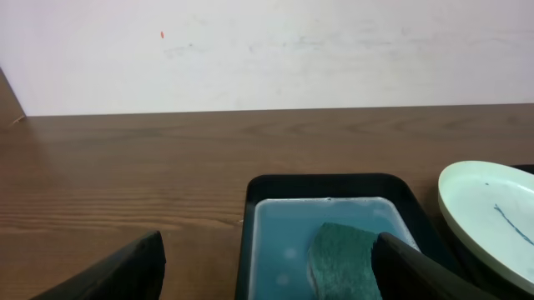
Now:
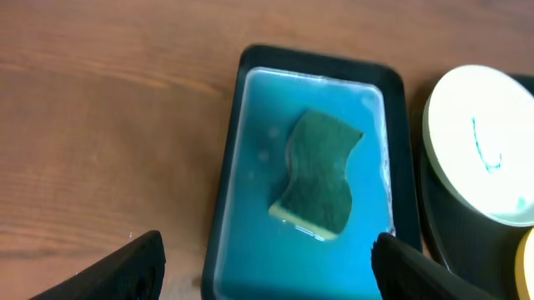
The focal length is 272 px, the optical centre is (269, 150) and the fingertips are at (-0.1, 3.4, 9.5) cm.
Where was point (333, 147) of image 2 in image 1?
[356, 255]
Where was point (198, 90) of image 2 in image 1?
[210, 227]
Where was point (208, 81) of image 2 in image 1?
[219, 217]
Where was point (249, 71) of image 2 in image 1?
[258, 203]
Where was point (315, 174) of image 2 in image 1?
[344, 286]
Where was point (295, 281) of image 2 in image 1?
out of view
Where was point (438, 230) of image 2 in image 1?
out of view
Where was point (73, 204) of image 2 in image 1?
out of view
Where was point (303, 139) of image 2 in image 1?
[322, 253]
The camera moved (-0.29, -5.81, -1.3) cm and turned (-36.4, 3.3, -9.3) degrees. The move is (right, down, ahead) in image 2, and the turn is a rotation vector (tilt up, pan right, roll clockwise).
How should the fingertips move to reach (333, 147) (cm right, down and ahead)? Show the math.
Same point in image 1: (356, 255)
Lens distortion: small
With the camera's turn undone = (356, 255) rotated by (36.4, -3.3, 9.3) degrees = (332, 87)
Disparity in y = 87 - 147 = -60 px
Pixels from centre = 87 - 150 = -63 px
Depth = (focal length * move down - pixels from centre * move ahead) / disparity = (272 * (-5.81) - (-63) * (-1.3)) / (-60) = (-1580.32 - 81.9) / (-60) = -1662.22 / (-60) = 27.7 cm
Right of the camera = (x - centre x) * depth / focal length = (333 - 269) * 27.7 / 272 = 6.5 cm
Down from the camera = (y - centre y) * depth / focal length = (147 - 150) * 27.7 / 272 = -0.3 cm
From the fingertips = (right, down, depth) - fingertips = (6.5, -0.3, 27.7) - (-0.1, 3.4, 9.5) = (6.6, -3.7, 18.2) cm
Would the fingertips close on that exact spot? no
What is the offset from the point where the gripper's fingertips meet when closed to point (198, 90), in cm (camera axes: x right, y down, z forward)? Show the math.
Same point in image 1: (210, 227)
Lens distortion: small
With the camera's turn undone = (210, 227) rotated by (36.4, -3.3, 9.3) degrees = (193, 35)
Disparity in y = 35 - 90 = -55 px
Pixels from centre = 35 - 150 = -115 px
Depth = (focal length * move down - pixels from centre * move ahead) / disparity = (272 * (-5.81) - (-115) * (-1.3)) / (-55) = (-1580.32 - 149.5) / (-55) = -1729.82 / (-55) = 31.5 cm
Right of the camera = (x - centre x) * depth / focal length = (198 - 269) * 31.5 / 272 = -8.2 cm
Down from the camera = (y - centre y) * depth / focal length = (90 - 150) * 31.5 / 272 = -6.9 cm
From the fingertips = (right, down, depth) - fingertips = (-8.2, -6.9, 31.5) - (-0.1, 3.4, 9.5) = (-8.1, -10.3, 22.0) cm
Would the fingertips close on that exact spot? no
